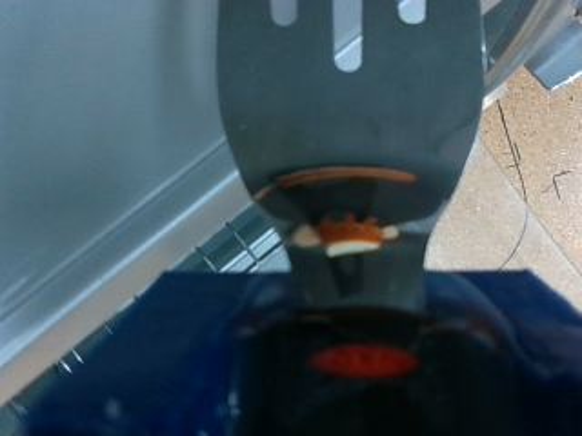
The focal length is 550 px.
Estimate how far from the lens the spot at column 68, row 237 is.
14.6 cm.

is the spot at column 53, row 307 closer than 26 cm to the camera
Yes.

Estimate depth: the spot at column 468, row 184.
40.8 cm.

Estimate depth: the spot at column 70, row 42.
14.4 cm.

